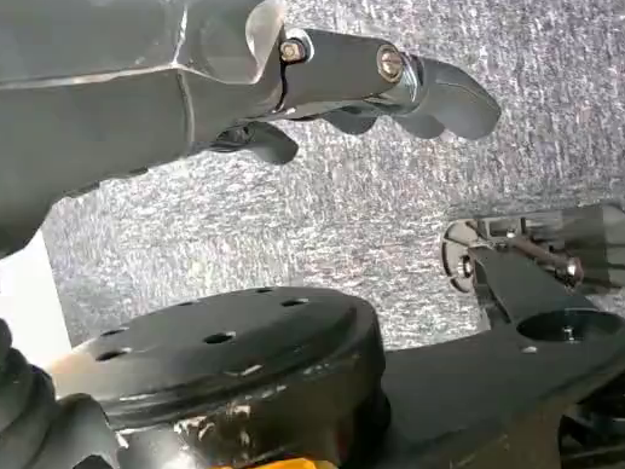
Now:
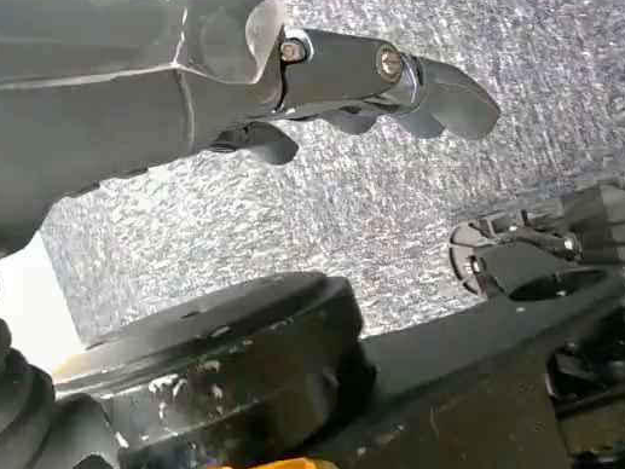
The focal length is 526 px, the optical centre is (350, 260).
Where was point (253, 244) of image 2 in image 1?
[244, 206]
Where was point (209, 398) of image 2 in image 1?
[236, 445]
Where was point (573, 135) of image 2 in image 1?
[585, 150]
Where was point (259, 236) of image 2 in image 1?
[251, 199]
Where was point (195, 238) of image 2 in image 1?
[184, 190]
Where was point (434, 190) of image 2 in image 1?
[436, 182]
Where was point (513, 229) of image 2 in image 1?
[510, 235]
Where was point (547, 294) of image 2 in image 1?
[552, 328]
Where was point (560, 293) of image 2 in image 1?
[566, 330]
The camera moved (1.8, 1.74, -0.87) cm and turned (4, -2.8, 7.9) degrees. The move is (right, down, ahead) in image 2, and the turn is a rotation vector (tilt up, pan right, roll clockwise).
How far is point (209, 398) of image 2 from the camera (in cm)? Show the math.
In image 1: (236, 445)
Lens distortion: small
With the camera's turn undone = (236, 445) rotated by (-4, 2.8, -7.9) degrees = (289, 498)
Parallax in y = 498 - 398 = 100 px
Pixels from centre = 498 - 260 = 238 px
Depth = (focal length · move down - pixels from centre · move ahead) / parallax = (526 · 1.74 - 238 · (-0.87)) / 100 = (915.24 - (-207.06)) / 100 = 1122.3 / 100 = 11.2 cm
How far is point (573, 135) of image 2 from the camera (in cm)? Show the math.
In image 1: (585, 150)
Lens distortion: small
With the camera's turn undone = (585, 150) rotated by (-4, 2.8, -7.9) degrees = (598, 153)
Parallax in x = 598 - 573 = 25 px
Pixels from centre = 598 - 350 = 248 px
Depth = (focal length · move right - pixels from centre · move ahead) / parallax = (526 · 1.8 - 248 · (-0.87)) / 25 = (946.8 - (-215.76)) / 25 = 1162.56 / 25 = 46.5 cm
